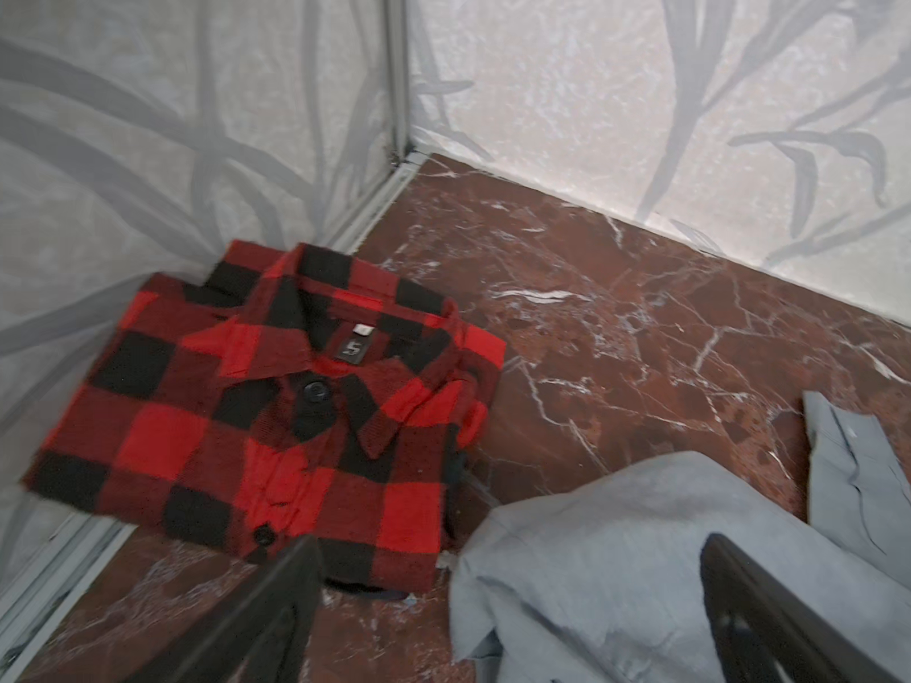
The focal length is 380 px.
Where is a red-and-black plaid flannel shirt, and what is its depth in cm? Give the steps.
Pixel: (237, 442)
Edges: (105, 349), (449, 455)
Span in the image = sqrt((449 - 105)^2 + (455 - 349)^2) = 360 px
Actual span ≈ 22.9 cm
Depth = focal length * actual span / span in the image = 380 * 22.9 / 360 = 24.2 cm
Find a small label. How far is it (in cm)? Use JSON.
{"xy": [351, 352], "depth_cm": 28.6}
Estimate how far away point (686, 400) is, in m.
0.416
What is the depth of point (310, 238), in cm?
49.5
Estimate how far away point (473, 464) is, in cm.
33.8
